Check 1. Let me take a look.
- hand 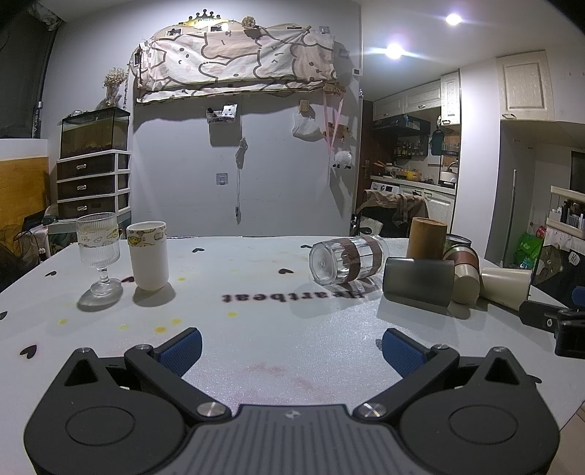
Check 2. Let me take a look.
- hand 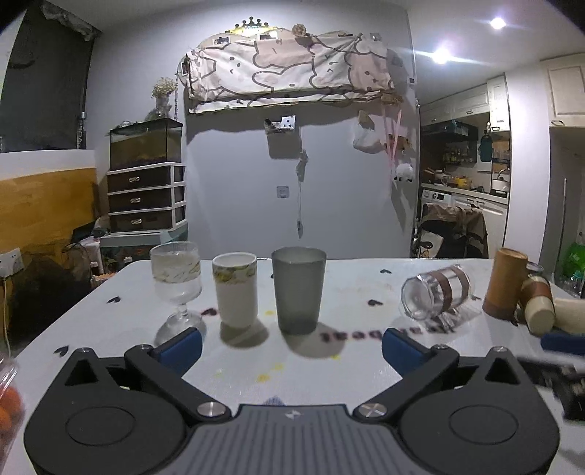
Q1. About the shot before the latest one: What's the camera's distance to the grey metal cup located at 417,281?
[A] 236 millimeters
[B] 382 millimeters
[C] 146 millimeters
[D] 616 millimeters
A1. [B] 382 millimeters

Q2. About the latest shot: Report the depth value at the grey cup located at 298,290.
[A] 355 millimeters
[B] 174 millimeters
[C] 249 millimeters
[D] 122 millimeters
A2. [A] 355 millimeters

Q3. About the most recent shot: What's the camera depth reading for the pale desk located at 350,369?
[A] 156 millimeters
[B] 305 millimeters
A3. [B] 305 millimeters

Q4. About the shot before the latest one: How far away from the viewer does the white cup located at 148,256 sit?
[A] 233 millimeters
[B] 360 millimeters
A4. [B] 360 millimeters

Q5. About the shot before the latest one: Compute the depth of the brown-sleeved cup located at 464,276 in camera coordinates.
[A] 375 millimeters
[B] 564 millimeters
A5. [A] 375 millimeters

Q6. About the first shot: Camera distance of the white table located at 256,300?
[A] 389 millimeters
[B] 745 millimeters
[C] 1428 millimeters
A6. [A] 389 millimeters

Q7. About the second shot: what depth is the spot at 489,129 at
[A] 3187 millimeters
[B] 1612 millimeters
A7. [B] 1612 millimeters

